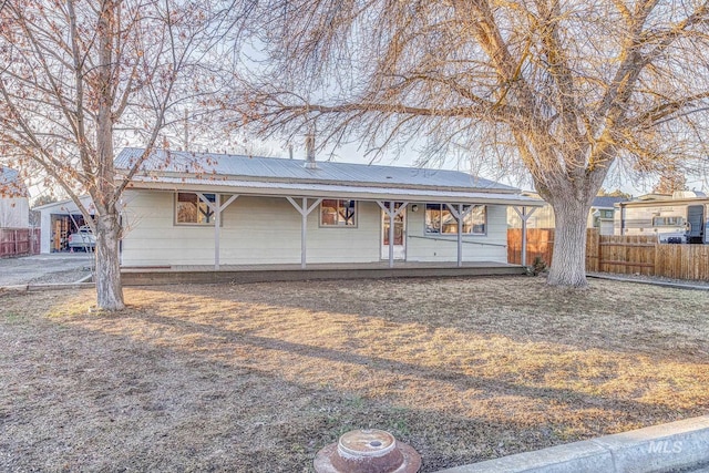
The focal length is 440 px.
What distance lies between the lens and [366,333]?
5758mm

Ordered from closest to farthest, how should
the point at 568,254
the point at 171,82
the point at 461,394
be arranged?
1. the point at 461,394
2. the point at 171,82
3. the point at 568,254

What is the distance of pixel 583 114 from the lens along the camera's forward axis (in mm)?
6480

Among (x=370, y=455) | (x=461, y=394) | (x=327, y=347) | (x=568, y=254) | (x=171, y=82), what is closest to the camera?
(x=370, y=455)

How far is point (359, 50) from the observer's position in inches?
249

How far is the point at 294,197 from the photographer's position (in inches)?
469

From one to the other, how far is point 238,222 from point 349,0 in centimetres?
820

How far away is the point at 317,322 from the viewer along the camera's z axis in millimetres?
6418

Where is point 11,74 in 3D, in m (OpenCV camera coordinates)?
(-4.41, -2.08, 5.61)

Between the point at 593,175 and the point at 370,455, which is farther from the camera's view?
the point at 593,175

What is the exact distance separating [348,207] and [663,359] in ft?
31.9

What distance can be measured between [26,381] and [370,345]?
3.37 meters

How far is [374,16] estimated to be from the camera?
5934 millimetres

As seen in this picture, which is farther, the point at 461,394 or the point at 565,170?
the point at 565,170

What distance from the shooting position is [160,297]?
8.47 m

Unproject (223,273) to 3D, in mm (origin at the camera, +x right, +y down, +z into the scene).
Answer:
(-3214, 895, 10695)

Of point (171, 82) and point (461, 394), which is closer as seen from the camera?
point (461, 394)

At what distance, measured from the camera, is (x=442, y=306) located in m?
7.93

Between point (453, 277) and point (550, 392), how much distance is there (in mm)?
9078

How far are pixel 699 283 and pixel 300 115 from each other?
1180cm

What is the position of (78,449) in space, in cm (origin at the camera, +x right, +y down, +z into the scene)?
(-169, 130, 268)

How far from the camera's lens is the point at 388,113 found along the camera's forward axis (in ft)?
23.7

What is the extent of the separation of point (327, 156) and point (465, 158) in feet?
7.66
